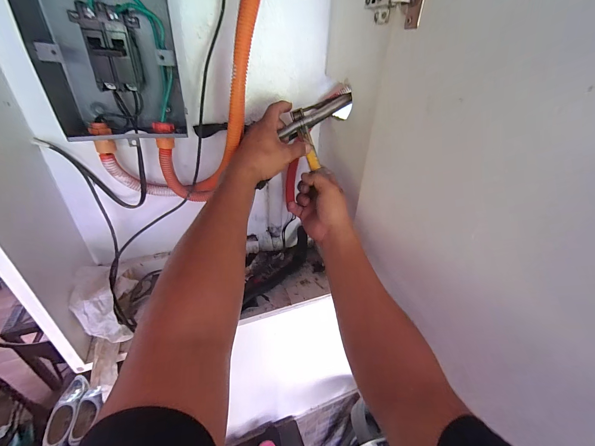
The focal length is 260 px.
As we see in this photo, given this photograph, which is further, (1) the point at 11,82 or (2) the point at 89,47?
(1) the point at 11,82

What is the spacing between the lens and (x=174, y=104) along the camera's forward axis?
43.4cm

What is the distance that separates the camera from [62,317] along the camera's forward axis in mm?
391

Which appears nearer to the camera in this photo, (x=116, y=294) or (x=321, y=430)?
(x=116, y=294)

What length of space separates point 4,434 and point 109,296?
4.436ft

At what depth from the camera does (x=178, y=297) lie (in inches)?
9.49

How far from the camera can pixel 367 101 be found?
394mm

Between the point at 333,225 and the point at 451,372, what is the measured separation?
24.6 centimetres

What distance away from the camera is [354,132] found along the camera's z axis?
0.440 metres

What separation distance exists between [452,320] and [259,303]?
339 millimetres

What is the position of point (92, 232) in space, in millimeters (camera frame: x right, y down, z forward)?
(-398, 18, 510)

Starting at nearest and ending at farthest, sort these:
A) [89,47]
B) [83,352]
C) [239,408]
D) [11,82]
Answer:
[89,47], [11,82], [83,352], [239,408]

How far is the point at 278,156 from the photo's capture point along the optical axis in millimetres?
394

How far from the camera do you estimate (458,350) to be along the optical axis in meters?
0.333

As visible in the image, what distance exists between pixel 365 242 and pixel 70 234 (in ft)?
1.708

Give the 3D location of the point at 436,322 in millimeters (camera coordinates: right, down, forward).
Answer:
(190, 136, 359)

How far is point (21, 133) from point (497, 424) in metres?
0.714

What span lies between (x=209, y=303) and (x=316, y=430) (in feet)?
5.360

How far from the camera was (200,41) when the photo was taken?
0.413m

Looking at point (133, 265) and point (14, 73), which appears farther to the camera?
point (133, 265)

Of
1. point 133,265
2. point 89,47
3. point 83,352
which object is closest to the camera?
point 89,47

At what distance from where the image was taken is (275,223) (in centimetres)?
60.9

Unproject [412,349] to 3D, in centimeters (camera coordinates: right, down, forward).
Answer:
(13.9, 15.3, 31.6)
